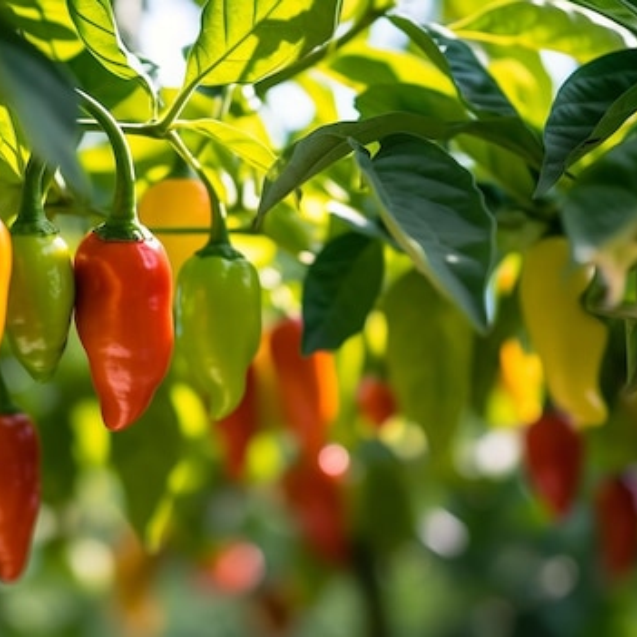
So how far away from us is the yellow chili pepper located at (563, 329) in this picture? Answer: 631 mm
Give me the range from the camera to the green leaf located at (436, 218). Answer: 532 mm
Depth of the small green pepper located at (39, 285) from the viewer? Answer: 561 mm
